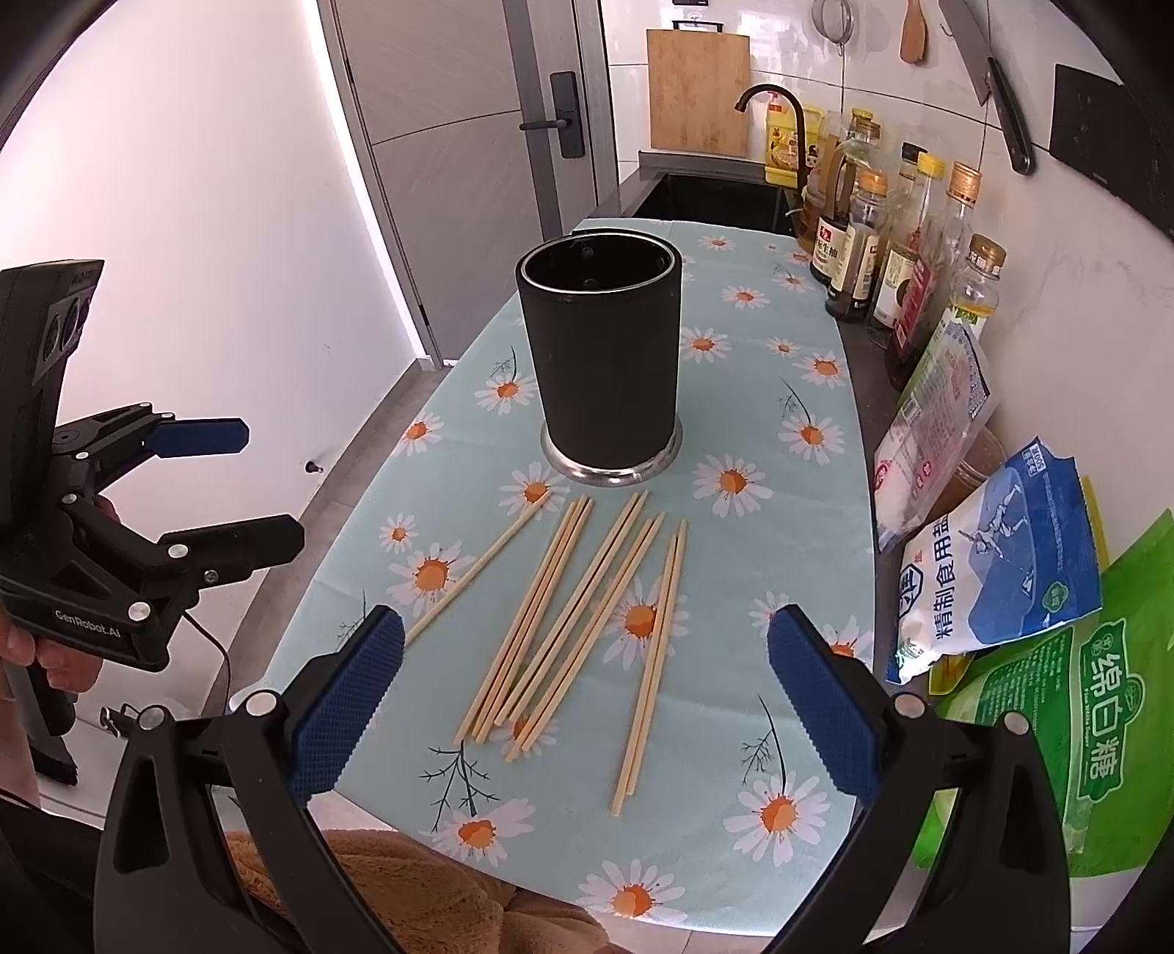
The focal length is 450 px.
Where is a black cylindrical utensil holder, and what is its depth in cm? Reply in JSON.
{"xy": [601, 293], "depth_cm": 23.2}
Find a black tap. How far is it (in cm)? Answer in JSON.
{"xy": [800, 150], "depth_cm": 72.0}
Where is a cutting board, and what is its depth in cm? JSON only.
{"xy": [682, 127], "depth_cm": 86.0}
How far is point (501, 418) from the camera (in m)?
0.413
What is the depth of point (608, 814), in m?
0.209
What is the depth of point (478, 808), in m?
0.215
